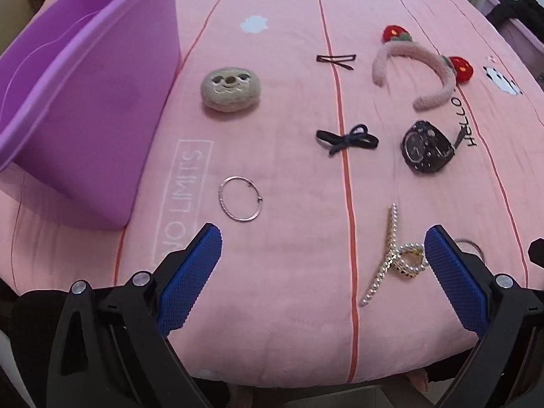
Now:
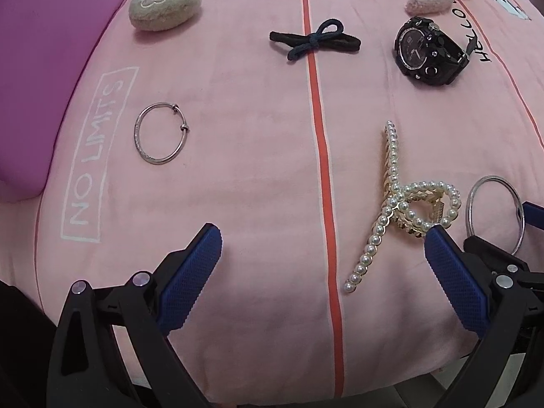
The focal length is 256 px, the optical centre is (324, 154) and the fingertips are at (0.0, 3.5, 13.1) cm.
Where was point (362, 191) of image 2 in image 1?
[373, 247]
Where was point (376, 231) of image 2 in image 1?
[381, 270]
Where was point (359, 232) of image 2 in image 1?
[370, 271]
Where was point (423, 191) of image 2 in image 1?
[411, 248]
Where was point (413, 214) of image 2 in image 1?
[403, 262]
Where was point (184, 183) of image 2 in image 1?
[260, 236]
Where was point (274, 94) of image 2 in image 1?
[320, 179]
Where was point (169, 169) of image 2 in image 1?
[249, 226]
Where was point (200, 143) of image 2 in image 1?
[270, 210]
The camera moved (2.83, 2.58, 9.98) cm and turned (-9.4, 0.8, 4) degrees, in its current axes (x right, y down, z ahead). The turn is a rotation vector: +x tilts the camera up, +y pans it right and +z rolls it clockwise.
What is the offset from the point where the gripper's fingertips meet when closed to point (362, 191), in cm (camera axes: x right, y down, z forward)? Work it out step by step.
In image 1: (373, 247)
Lens distortion: too large to triangulate
Depth by eye ≈ 15.9 cm
Right of the camera = (x - centre x) × depth / focal length = (362 - 324) × 15.9 / 256 = 2.4 cm
Down from the camera = (y - centre y) × depth / focal length = (191 - 154) × 15.9 / 256 = 2.3 cm
From the fingertips = (right, down, depth) - fingertips = (2.4, 2.3, 15.9) - (0.0, 3.5, 13.1) = (2.4, -1.2, 2.8) cm
Between the fingers? no
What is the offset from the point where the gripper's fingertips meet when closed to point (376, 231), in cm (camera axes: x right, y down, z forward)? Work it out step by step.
In image 1: (381, 270)
Lens distortion: too large to triangulate
Depth by eye ≈ 13.8 cm
Right of the camera ≈ 2.9 cm
Down from the camera ≈ 4.3 cm
From the fingertips = (right, down, depth) - fingertips = (2.9, 4.3, 13.8) - (0.0, 3.5, 13.1) = (2.9, 0.8, 0.7) cm
Between the fingers? maybe
